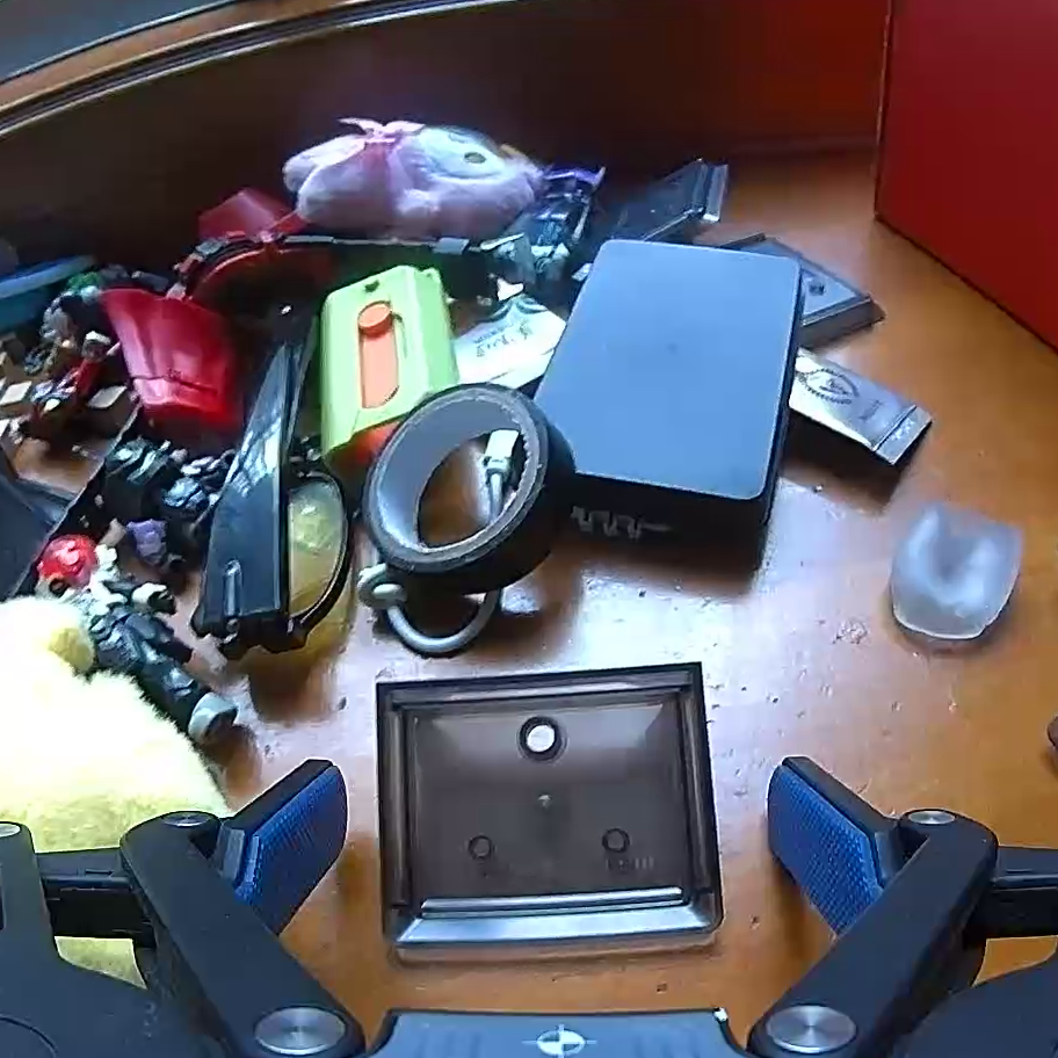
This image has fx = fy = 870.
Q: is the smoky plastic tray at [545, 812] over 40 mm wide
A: Yep.
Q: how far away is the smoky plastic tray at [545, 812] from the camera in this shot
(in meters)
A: Around 0.155 m.
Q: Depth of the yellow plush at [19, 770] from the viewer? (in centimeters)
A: Around 12.7 cm.
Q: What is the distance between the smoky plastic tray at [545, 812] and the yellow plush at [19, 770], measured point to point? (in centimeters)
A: Around 9.6 cm.
